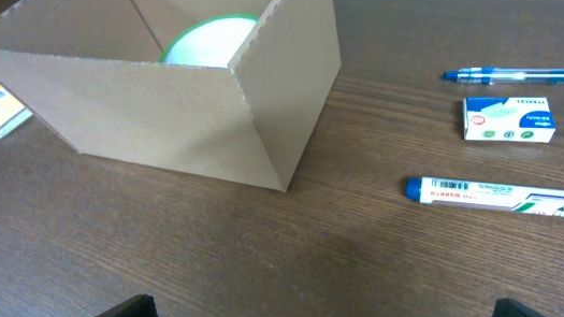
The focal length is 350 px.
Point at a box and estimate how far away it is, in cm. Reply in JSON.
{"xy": [211, 121], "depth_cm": 19.0}
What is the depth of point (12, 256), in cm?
24.5
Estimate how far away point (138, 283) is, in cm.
21.8
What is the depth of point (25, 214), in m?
0.265
